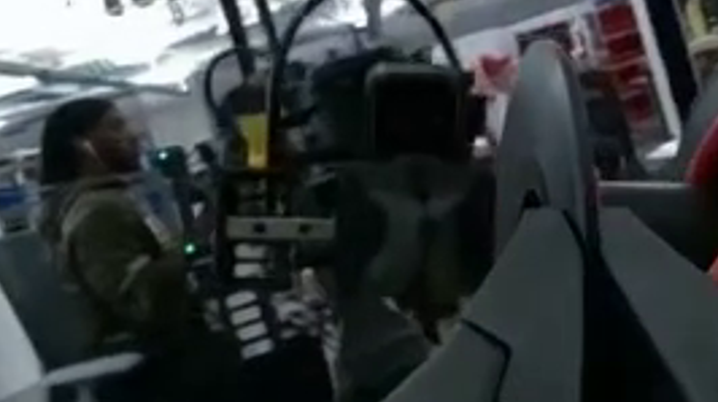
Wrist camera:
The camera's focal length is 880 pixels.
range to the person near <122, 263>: 2617 mm
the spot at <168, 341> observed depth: 2534 mm
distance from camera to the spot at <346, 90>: 467 mm
